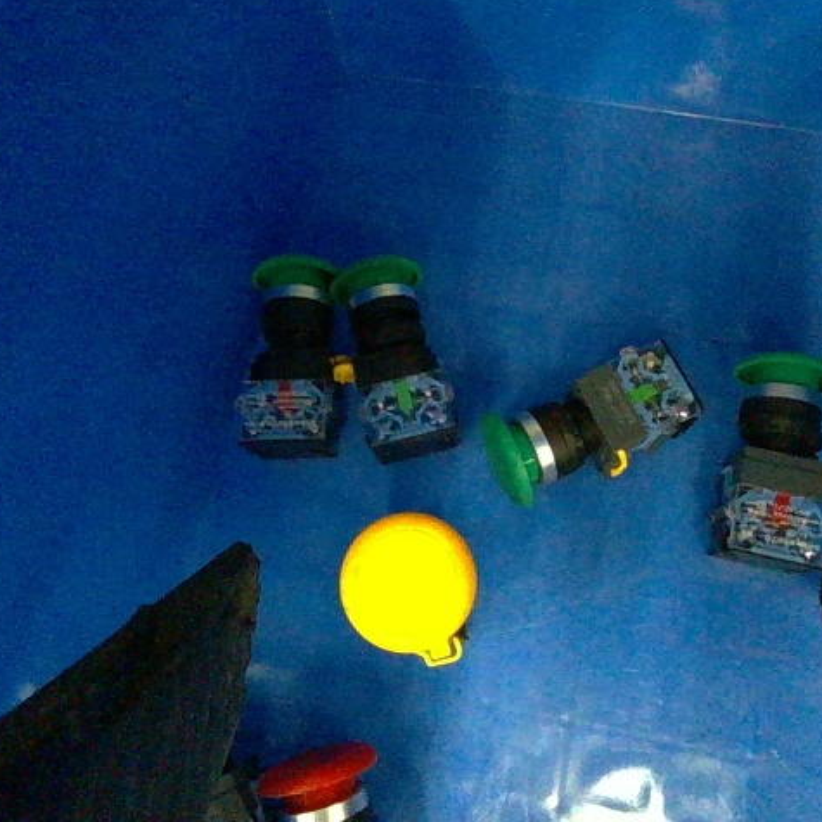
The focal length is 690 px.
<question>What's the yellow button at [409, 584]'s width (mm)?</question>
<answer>~39 millimetres</answer>
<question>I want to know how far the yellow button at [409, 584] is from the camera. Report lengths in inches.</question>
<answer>~7.5 inches</answer>
